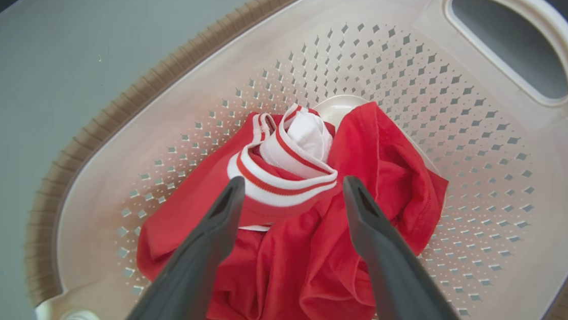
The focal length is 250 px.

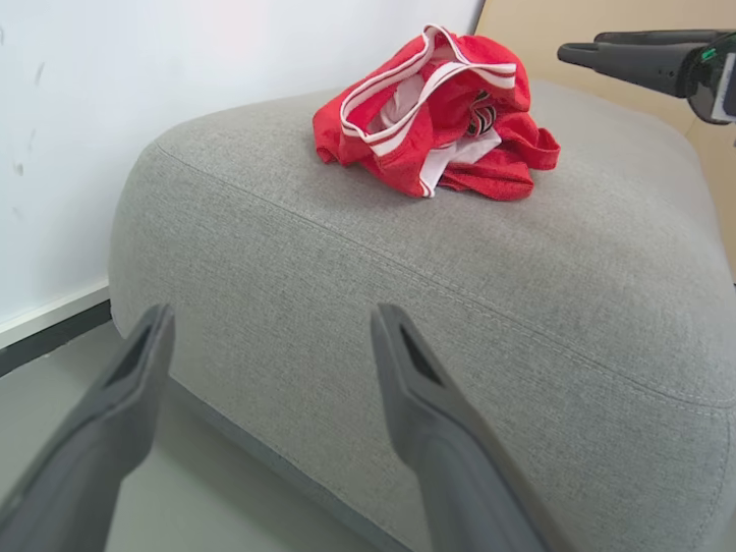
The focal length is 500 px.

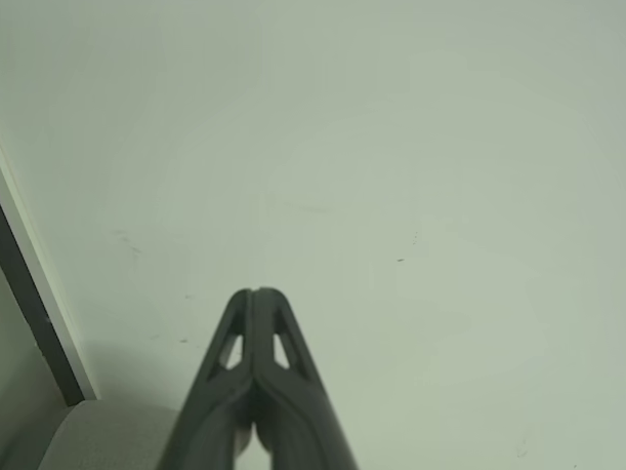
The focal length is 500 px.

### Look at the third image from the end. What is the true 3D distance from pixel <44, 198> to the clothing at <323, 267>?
Around 16.5 cm.

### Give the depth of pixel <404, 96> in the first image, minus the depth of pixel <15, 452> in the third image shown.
-44.0 cm.

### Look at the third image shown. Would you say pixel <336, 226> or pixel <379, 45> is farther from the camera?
Pixel <336, 226>.

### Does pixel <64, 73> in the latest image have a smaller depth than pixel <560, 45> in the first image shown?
Nope.

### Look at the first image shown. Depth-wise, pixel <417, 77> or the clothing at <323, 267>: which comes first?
The clothing at <323, 267>.

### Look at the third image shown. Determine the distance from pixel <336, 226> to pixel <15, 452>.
Around 58.8 cm.

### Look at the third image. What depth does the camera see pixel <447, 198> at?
Around 65.9 cm.

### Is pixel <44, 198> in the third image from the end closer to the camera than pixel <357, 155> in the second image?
Yep.

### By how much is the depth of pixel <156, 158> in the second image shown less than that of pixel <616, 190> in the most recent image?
22.3 cm.

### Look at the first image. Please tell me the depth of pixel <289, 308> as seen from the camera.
Around 16.9 cm.

